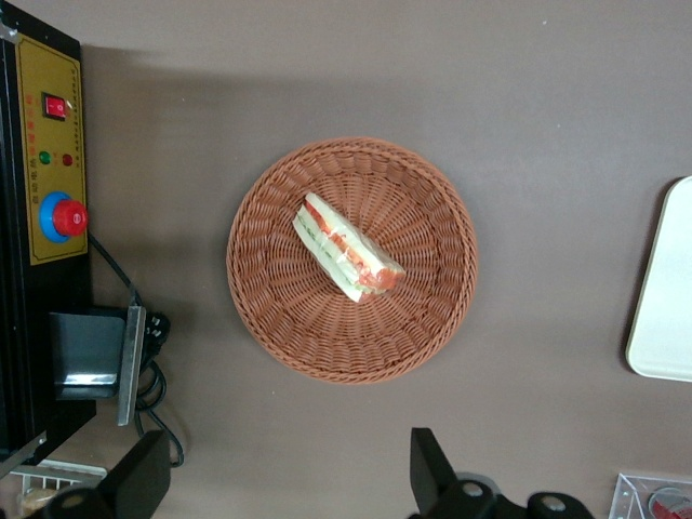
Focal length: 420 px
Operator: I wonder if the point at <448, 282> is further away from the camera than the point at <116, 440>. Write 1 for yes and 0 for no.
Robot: 0
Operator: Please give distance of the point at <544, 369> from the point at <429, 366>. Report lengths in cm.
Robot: 15.6 centimetres
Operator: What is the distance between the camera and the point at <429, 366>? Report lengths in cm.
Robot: 57.0 centimetres
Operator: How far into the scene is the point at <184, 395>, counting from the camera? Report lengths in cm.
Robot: 58.3 centimetres
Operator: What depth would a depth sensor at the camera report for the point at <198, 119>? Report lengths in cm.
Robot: 52.3 centimetres
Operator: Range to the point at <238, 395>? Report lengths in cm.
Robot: 58.2 centimetres
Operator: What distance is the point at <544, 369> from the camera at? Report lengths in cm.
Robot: 56.8 centimetres
